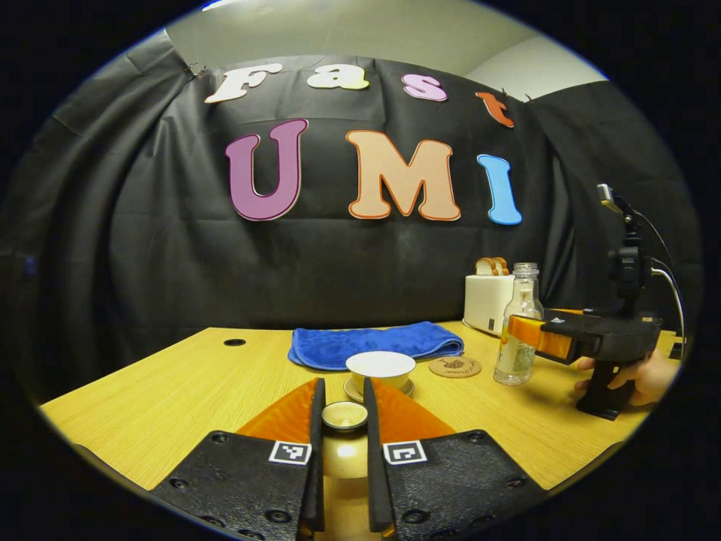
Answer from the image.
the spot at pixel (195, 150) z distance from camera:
55.5cm
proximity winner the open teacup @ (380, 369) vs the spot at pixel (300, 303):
the open teacup @ (380, 369)
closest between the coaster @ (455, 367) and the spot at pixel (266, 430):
the spot at pixel (266, 430)
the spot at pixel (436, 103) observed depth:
67.6cm
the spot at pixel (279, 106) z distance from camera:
60.1cm
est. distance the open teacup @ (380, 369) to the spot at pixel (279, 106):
88.7cm
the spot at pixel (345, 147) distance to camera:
62.6cm
